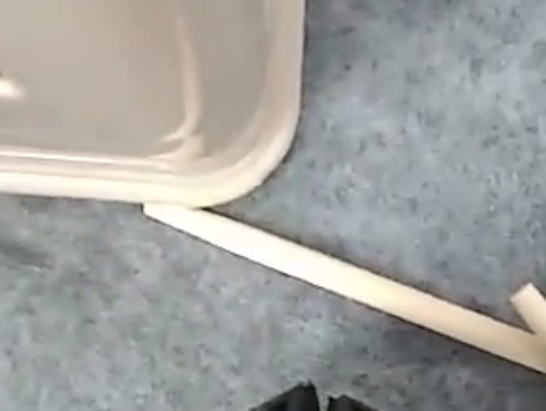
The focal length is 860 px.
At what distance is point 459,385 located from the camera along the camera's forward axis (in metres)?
0.144

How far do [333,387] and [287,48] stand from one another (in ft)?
0.192

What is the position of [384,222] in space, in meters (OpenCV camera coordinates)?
(0.019, 0.003, 0.150)

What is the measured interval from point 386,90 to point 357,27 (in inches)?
0.48

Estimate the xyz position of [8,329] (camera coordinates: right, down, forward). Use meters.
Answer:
(-0.044, 0.021, 0.150)

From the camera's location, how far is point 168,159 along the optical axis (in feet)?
0.475

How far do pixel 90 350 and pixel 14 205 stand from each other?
2.8cm

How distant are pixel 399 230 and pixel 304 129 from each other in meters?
0.024

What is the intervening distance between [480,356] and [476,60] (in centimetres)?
5.2

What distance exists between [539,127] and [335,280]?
4.5 cm

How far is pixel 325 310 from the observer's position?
0.484ft

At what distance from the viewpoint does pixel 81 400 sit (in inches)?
5.81

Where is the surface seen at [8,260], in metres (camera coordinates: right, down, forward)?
(-0.044, 0.010, 0.152)

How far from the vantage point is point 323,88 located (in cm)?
15.4

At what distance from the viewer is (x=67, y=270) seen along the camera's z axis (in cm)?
15.1

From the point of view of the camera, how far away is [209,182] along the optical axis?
149mm

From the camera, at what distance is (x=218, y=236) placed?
14.9cm

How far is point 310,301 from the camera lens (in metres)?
0.148
